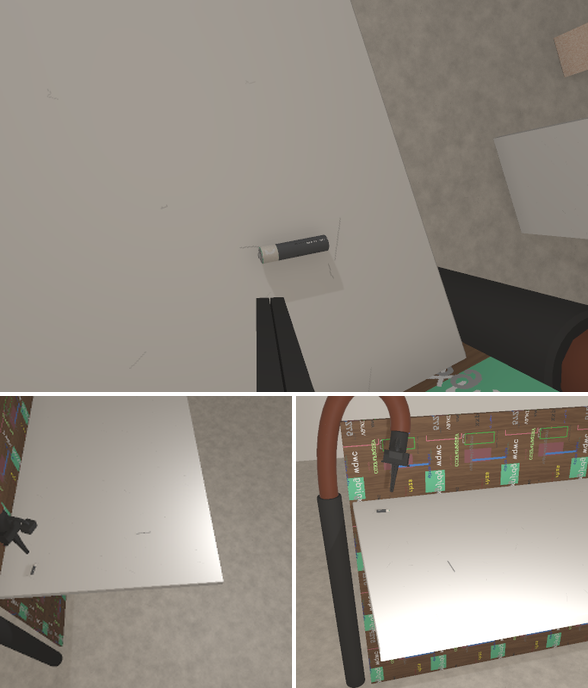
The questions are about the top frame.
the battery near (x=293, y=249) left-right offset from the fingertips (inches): 0.8 to the right
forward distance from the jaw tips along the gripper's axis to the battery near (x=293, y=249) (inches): 2.6
